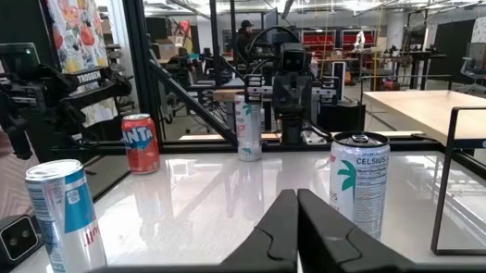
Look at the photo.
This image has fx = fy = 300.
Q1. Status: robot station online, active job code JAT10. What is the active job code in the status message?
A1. The active job code is JAT10.

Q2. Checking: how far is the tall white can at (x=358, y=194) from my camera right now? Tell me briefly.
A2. Maybe 286mm.

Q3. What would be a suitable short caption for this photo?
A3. Drink cans on a workshop table

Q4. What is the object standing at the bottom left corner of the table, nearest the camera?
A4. It is a white and blue drink can.

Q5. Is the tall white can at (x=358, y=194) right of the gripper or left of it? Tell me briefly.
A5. Right, I think.

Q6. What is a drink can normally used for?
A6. Holding a beverage

